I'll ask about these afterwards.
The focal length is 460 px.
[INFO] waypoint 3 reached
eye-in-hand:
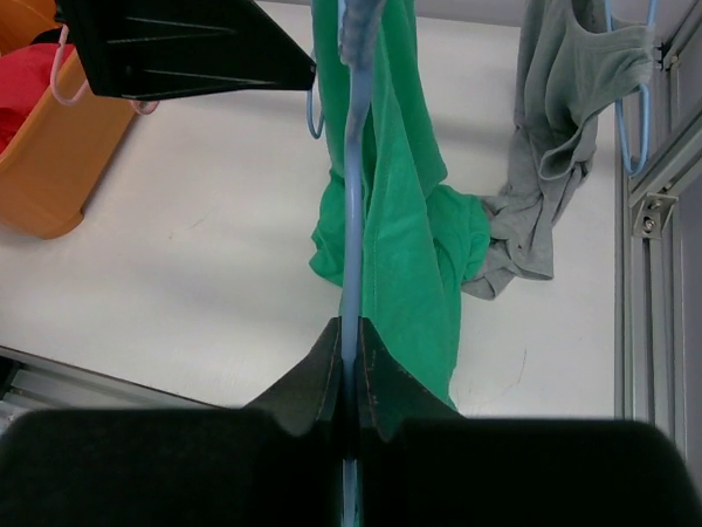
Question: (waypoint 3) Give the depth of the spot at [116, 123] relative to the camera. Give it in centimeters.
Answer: about 69.6 cm

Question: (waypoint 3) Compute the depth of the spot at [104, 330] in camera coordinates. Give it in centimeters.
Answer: about 60.1 cm

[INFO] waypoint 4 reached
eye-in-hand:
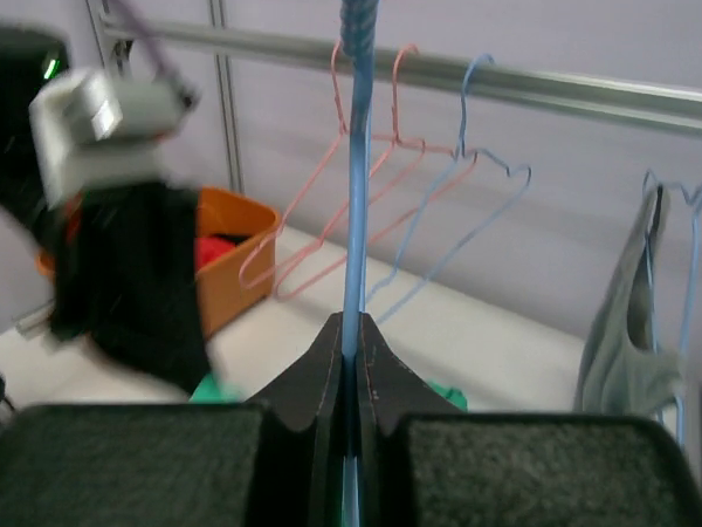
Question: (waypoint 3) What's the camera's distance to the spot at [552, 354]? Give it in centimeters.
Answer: about 53.8 cm

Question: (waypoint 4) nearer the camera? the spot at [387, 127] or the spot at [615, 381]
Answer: the spot at [615, 381]

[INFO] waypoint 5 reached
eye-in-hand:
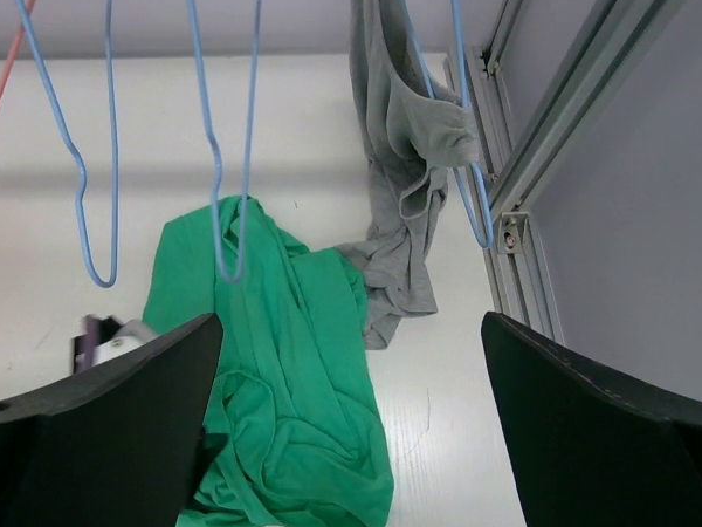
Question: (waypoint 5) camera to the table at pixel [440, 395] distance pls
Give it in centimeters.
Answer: about 53.9 cm

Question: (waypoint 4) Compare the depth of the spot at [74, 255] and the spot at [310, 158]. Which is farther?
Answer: the spot at [310, 158]

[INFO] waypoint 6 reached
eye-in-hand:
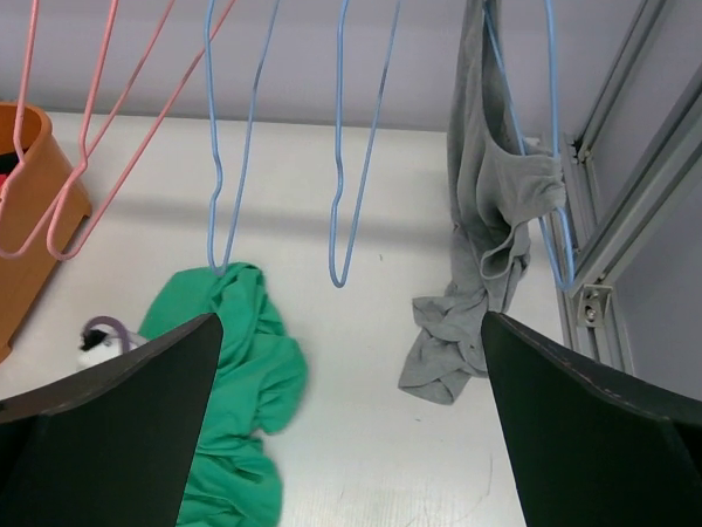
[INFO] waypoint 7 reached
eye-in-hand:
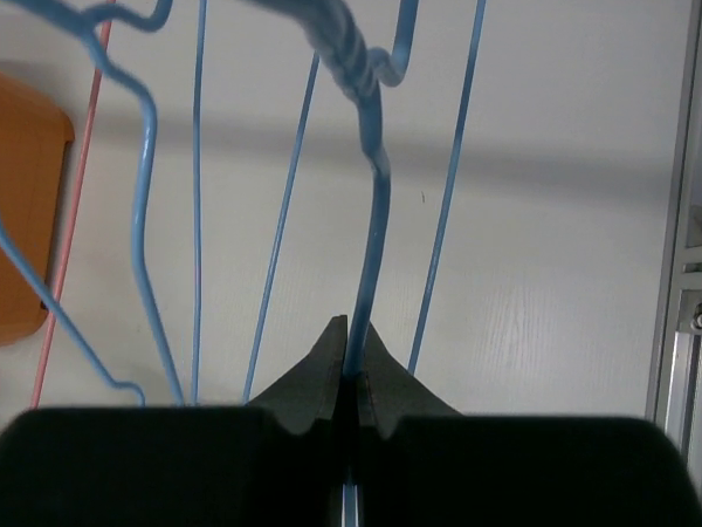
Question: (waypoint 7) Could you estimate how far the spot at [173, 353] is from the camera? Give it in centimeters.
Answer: about 58.2 cm

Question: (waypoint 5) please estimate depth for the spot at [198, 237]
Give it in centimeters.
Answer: about 58.1 cm

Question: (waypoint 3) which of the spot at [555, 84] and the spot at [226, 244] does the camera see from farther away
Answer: the spot at [226, 244]

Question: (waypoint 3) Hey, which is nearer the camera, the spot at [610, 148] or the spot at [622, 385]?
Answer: the spot at [622, 385]

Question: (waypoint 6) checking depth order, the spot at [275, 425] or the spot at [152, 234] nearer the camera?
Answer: the spot at [275, 425]

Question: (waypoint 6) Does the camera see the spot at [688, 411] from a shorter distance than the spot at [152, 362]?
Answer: yep

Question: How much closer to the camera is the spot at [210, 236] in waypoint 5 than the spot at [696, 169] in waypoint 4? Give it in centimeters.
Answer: 8.9 cm

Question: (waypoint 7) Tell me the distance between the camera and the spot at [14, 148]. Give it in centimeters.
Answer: about 53.9 cm

